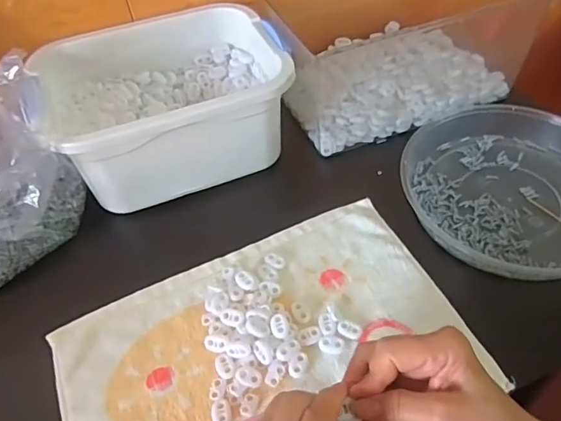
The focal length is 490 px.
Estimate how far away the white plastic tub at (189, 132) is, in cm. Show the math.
Opposite edges: (51, 139), (293, 61)
Physical size: about 28.2 cm
Apparent size = sqrt((293 - 51)^2 + (139 - 61)^2) = 254 px
Distance = focal length * physical size / apparent size = 490 * 28.2 / 254 = 54.4 cm
